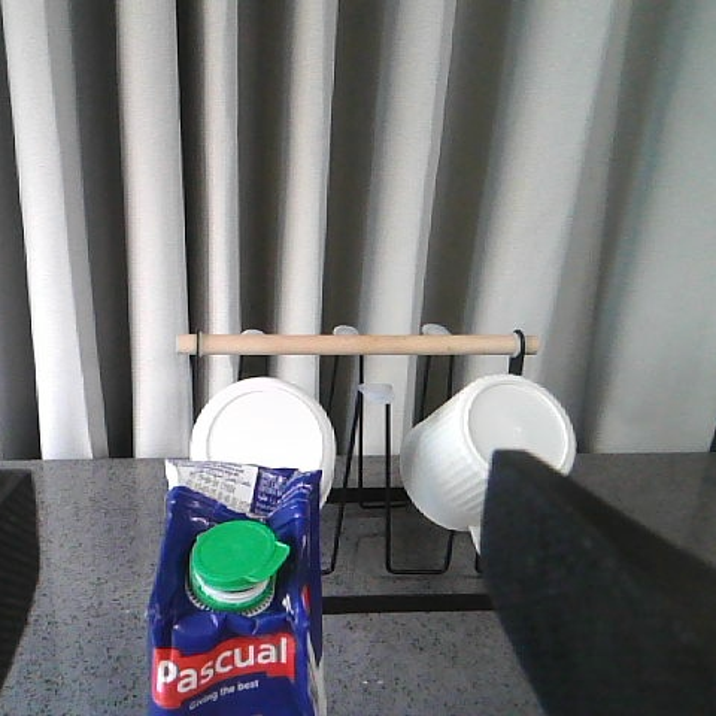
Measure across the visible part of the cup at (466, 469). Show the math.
True size ≈ 12.0 cm
Opposite edges: (419, 511), (552, 395)
Size in pixels = √((552 - 419)² + (511 - 395)²) = 176 px
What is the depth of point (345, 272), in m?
0.649
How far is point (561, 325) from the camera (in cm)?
68.8
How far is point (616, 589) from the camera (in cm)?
7.6
